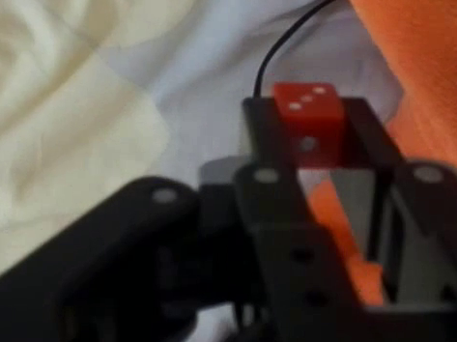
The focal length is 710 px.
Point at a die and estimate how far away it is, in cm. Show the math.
Position in the image: (310, 125)
Endpoints: (302, 83), (331, 169)
Size in pixels = sqrt((331 - 302)**2 + (169 - 83)**2) = 91 px
Actual size ~ 2.1 cm
Depth = focal length * actual size / size in pixels = 710 * 2.1 / 91 = 16.4 cm
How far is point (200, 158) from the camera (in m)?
0.364
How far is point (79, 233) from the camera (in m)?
0.110
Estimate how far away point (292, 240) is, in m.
0.101
